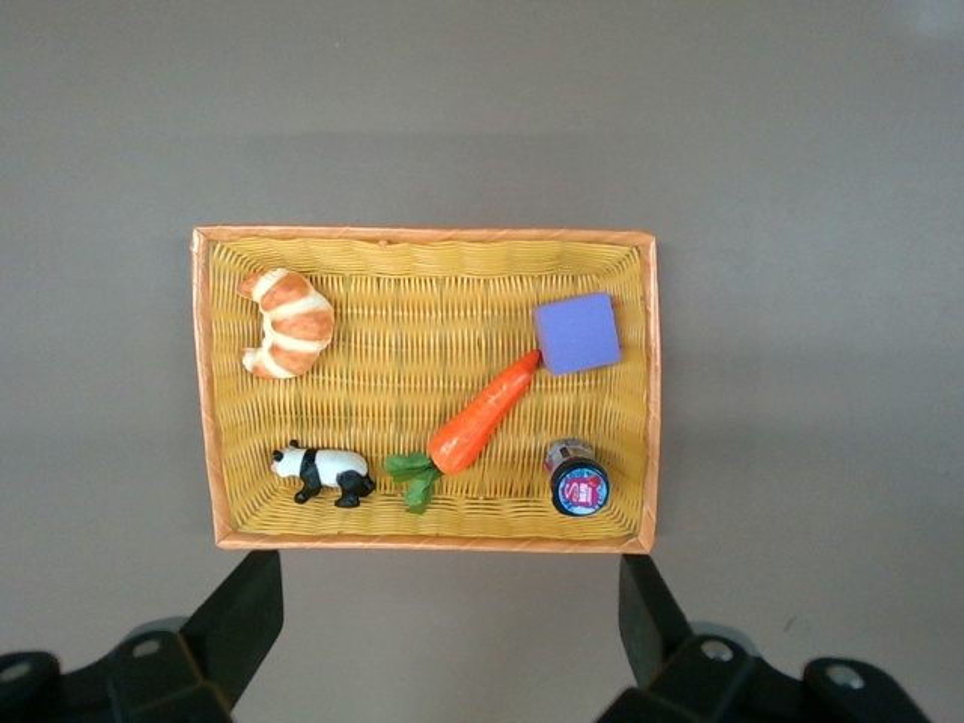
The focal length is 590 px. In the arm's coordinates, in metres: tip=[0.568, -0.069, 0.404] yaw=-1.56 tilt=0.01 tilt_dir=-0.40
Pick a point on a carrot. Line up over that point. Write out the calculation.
Carrot: at (457, 445)
Where the gripper would land: (474, 405)
Gap right in the image: about -0.016 m
Gap up in the image: about -0.035 m
Image right, in the arm's axes = (cos(yaw), sin(yaw)) = (cos(-1.56), sin(-1.56)) = (0.011, -1.000)
Image up, in the arm's axes = (-sin(yaw), cos(yaw)) = (1.000, 0.011)
Move = gap right * image right + gap up * image up = -0.016 * (0.011, -1.000) + (-0.035) * (1.000, 0.011) = (-0.035, 0.016) m
Goal = tip + move = (0.568, -0.069) + (-0.035, 0.016) = (0.533, -0.053) m
Length of the move = sqrt((-0.035)^2 + 0.016^2) = 0.038 m
Already lined up (within 0.02 m)? 0.038 >= 0.02, so no
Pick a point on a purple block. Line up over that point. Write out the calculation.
Purple block: at (577, 335)
Where the gripper would land: (474, 405)
Gap right in the image: about 0.090 m
Gap up in the image: about 0.063 m
Image right, in the arm's axes = (cos(yaw), sin(yaw)) = (cos(-1.56), sin(-1.56)) = (0.011, -1.000)
Image up, in the arm's axes = (-sin(yaw), cos(yaw)) = (1.000, 0.011)
Move = gap right * image right + gap up * image up = 0.090 * (0.011, -1.000) + 0.063 * (1.000, 0.011) = (0.064, -0.089) m
Goal = tip + move = (0.568, -0.069) + (0.064, -0.089) = (0.632, -0.158) m
Length of the move = sqrt(0.064^2 + (-0.089)^2) = 0.110 m
Already lined up (within 0.02 m)? 0.110 >= 0.02, so no
